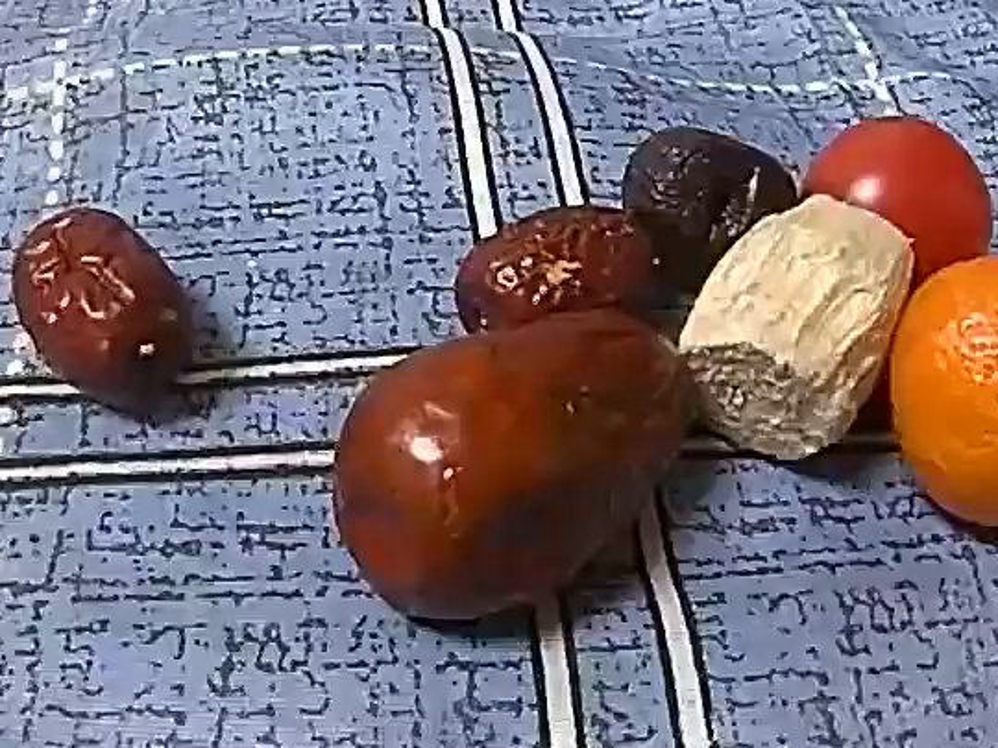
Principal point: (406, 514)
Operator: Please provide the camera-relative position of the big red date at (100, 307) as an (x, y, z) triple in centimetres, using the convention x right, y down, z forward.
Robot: (-4.0, -2.8, 14.4)
